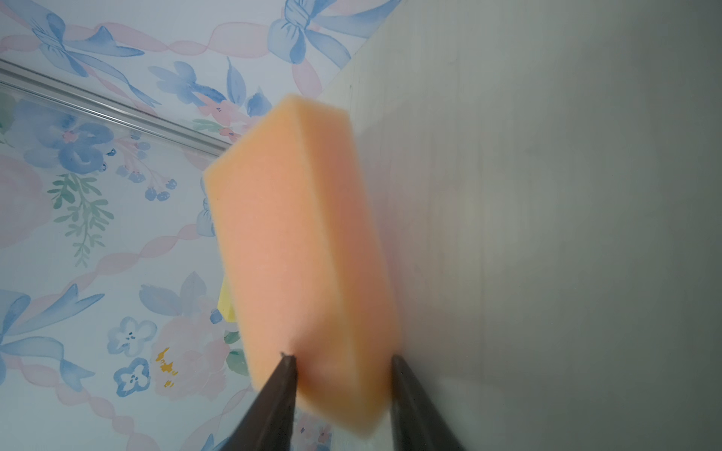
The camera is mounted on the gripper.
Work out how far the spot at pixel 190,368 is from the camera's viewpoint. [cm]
Roughly 54.6 centimetres.
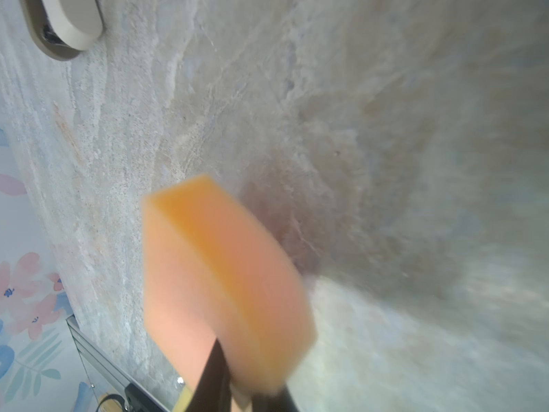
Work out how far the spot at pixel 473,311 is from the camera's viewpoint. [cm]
Roughly 9.1 centimetres.
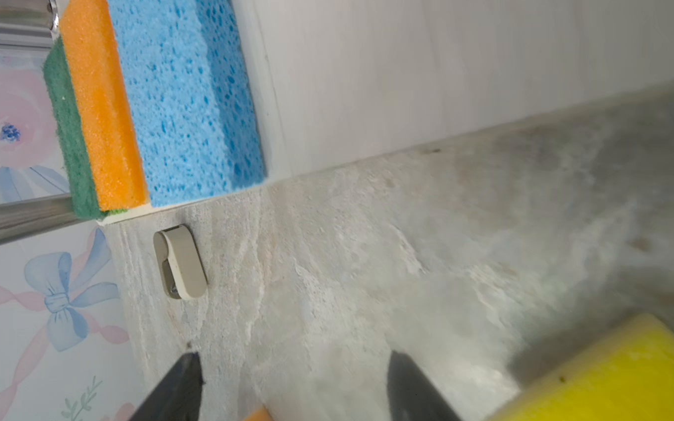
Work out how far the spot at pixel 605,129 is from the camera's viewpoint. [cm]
Roughly 11.8 centimetres.
